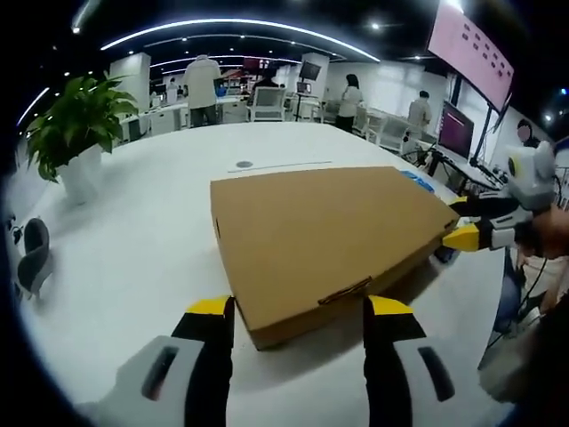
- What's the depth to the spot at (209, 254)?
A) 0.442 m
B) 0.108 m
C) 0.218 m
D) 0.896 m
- C) 0.218 m
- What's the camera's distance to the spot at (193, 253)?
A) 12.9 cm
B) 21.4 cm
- B) 21.4 cm
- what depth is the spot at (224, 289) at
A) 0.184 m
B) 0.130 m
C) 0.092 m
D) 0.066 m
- A) 0.184 m
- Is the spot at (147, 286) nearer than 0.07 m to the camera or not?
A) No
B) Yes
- A) No
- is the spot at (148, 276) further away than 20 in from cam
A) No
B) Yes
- A) No
